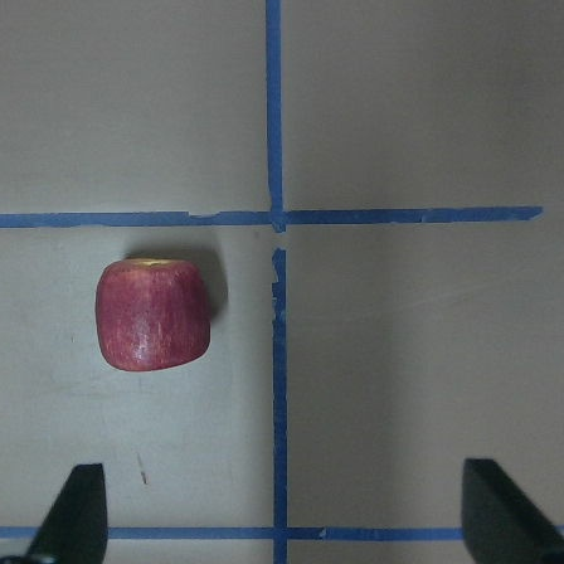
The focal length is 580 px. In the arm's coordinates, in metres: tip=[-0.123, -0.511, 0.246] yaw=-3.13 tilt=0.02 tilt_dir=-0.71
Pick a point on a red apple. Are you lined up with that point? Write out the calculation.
Red apple: at (151, 306)
Where the gripper would land: (261, 307)
Offset right in the image ~ -0.067 m
Offset up in the image ~ 0.014 m
Image right, in the arm's axes = (cos(yaw), sin(yaw)) = (cos(-3.13), sin(-3.13)) = (-1.000, -0.012)
Image up, in the arm's axes = (-sin(yaw), cos(yaw)) = (0.012, -1.000)
Move = offset right * image right + offset up * image up = -0.067 * (-1.000, -0.012) + 0.014 * (0.012, -1.000) = (0.067, -0.013) m
Goal = tip + move = (-0.123, -0.511) + (0.067, -0.013) = (-0.056, -0.524) m
Distance to move = sqrt(0.067**2 + (-0.013)**2) = 0.068 m
Lined up (within 0.02 m)? 0.068 >= 0.02, so no
